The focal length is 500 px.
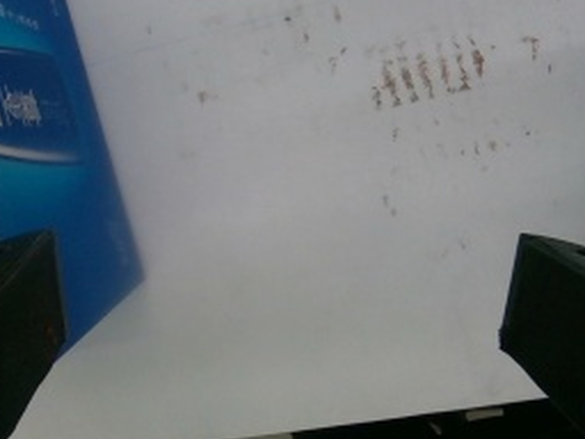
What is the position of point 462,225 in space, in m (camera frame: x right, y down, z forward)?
(0.114, 0.004, 0.355)

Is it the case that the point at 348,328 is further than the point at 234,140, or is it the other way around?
the point at 348,328

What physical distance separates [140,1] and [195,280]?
7.84 inches

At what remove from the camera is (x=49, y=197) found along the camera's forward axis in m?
0.244

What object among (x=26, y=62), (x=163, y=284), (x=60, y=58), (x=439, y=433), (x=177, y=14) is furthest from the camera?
(x=439, y=433)

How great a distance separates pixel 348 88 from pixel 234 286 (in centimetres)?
16.1

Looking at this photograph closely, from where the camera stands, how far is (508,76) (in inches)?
13.26

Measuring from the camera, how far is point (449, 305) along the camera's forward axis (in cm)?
36.6

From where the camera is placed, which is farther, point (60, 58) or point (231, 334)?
point (231, 334)

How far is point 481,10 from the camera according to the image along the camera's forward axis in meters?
0.329

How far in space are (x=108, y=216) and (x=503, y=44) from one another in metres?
0.278

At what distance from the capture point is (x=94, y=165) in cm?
31.1

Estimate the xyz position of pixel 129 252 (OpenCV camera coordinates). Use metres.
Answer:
(-0.116, 0.024, 0.340)

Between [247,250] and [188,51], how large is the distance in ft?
0.474

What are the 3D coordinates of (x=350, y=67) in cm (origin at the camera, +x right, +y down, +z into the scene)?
(3.7, -10.1, 33.5)

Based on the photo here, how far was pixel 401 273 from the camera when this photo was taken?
36.1 centimetres

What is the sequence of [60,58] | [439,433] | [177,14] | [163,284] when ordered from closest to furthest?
[60,58], [177,14], [163,284], [439,433]

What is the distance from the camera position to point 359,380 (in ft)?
1.237

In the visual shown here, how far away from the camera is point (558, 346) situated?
84mm

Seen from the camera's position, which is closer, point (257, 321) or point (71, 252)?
point (71, 252)

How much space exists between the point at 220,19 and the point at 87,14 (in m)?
0.093

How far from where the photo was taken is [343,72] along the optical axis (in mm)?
335

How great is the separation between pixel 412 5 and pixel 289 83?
0.092 metres
